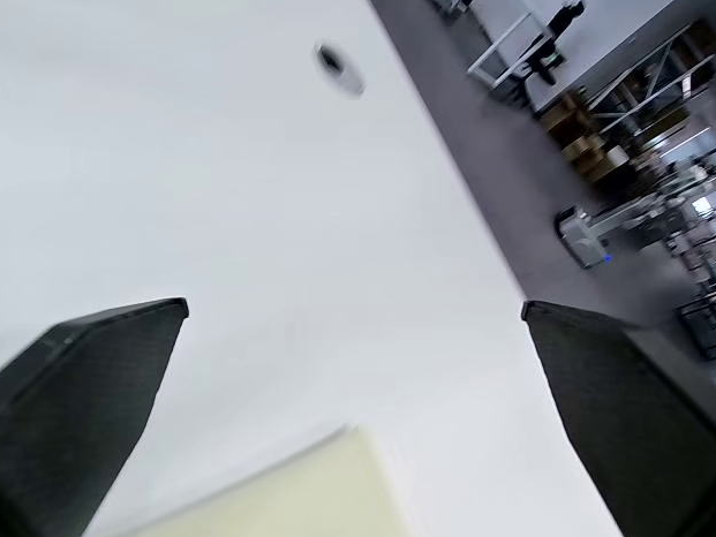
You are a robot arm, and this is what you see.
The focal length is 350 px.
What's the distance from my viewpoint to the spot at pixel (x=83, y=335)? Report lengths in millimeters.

60

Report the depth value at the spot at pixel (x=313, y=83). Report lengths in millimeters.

329

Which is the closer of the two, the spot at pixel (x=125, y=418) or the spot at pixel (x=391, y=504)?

spot at pixel (x=125, y=418)

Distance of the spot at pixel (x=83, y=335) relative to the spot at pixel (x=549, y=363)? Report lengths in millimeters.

100

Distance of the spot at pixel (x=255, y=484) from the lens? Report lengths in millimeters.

149

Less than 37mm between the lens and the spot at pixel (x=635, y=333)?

No.

